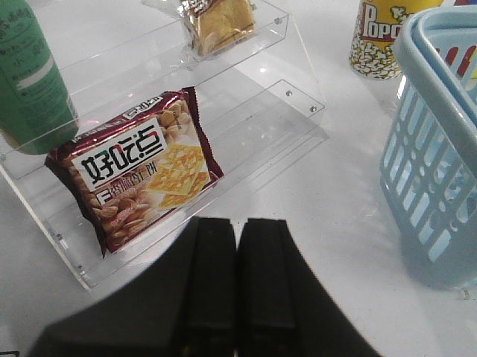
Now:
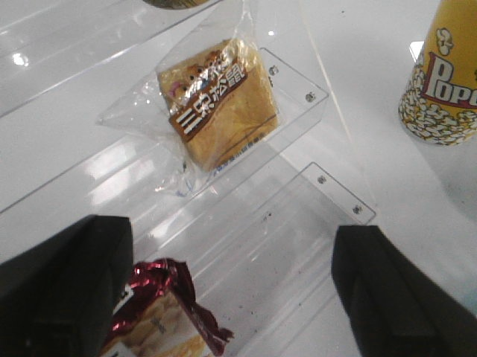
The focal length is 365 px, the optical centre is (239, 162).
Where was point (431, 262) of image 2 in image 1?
[366, 143]
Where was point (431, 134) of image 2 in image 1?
[370, 70]
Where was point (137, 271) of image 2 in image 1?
[165, 93]
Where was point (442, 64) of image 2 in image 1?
[370, 8]
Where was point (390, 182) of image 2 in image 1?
[340, 100]
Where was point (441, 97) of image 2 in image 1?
[372, 35]
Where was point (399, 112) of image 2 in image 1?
[349, 59]
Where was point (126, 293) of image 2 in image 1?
[158, 98]
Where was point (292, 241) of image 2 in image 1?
[267, 132]
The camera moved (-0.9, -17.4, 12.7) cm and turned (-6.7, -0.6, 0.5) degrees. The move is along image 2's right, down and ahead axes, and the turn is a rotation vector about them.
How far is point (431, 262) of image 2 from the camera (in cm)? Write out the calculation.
Match in image 1: (366, 143)
Lens distortion: small
With the camera's turn undone = (366, 143) rotated by (6.7, 0.6, -0.5) degrees = (372, 98)
Shift in y = 98 - 262 = -164 px
Pixels from centre = 98 - 162 = -64 px
Depth = (focal length × move down - pixels from centre × move ahead) / shift = (365 × (-17.4) - (-64) × 12.7) / (-164) = (-6351 - (-812.8)) / (-164) = -5538.2 / (-164) = 33.8 cm
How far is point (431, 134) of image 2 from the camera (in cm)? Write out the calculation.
Match in image 1: (370, 70)
Lens distortion: small
With the camera's turn undone = (370, 70) rotated by (6.7, 0.6, -0.5) degrees = (378, 21)
Shift in y = 21 - 134 = -113 px
Pixels from centre = 21 - 162 = -141 px
Depth = (focal length × move down - pixels from centre × move ahead) / shift = (365 × (-17.4) - (-141) × 12.7) / (-113) = (-6351 - (-1790.7)) / (-113) = -4560.3 / (-113) = 40.4 cm
